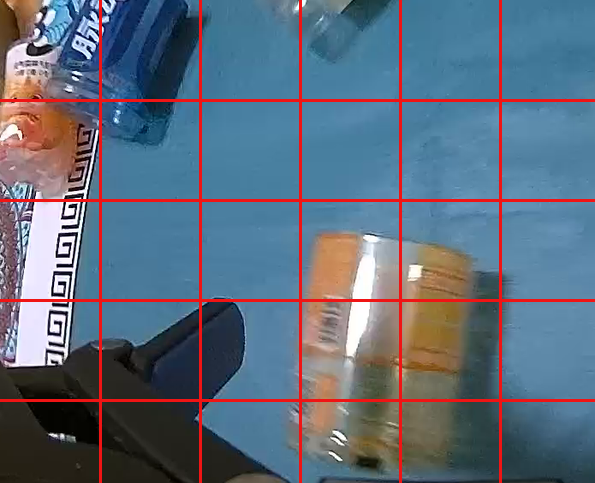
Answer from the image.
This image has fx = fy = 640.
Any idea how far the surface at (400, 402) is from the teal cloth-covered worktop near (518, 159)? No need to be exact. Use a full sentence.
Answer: The vector from the surface at (400, 402) to the teal cloth-covered worktop near (518, 159) has a length of 11cm.
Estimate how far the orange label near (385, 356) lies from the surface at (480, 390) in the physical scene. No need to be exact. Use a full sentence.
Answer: A straight line from the surface at (480, 390) to the orange label near (385, 356) would be 6cm long.
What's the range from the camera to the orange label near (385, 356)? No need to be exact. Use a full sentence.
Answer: The camera sees the orange label near (385, 356) at a depth of 20cm.
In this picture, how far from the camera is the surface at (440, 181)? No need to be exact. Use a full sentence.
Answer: The picture puts the surface at (440, 181) at a depth of 27cm.
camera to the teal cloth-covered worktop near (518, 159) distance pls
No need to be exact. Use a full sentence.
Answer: Relative to the camera, the teal cloth-covered worktop near (518, 159) sits at a depth of 25cm.
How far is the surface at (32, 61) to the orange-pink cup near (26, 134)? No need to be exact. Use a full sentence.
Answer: As the crow flies, the surface at (32, 61) to the orange-pink cup near (26, 134) is 5cm.
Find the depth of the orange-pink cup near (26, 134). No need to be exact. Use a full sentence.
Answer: The range from the camera to the orange-pink cup near (26, 134) is 37cm.
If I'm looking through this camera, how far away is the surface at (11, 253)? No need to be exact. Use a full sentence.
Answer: The depth at the surface at (11, 253) is 44cm.
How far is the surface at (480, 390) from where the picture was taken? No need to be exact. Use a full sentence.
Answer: The picture puts the surface at (480, 390) at a depth of 24cm.
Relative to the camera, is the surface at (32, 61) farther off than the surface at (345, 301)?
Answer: Yes
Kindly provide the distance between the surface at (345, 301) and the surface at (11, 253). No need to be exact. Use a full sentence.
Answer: The distance separating the surface at (345, 301) and the surface at (11, 253) is roughly 32cm.
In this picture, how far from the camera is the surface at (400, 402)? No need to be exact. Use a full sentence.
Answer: The distance between the lens and the surface at (400, 402) is 20cm.
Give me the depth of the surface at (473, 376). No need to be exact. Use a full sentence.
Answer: Measured from the camera, the surface at (473, 376) is 24cm away.
